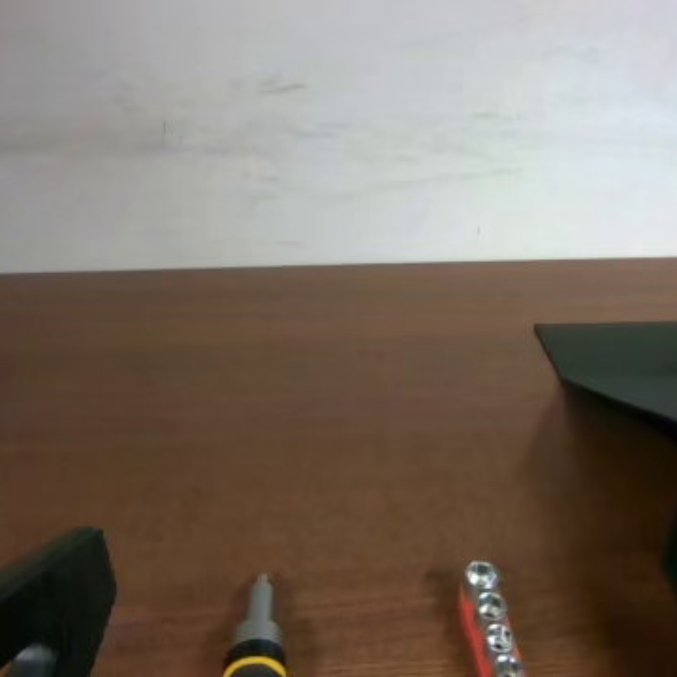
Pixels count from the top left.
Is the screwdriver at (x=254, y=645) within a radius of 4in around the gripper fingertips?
No.
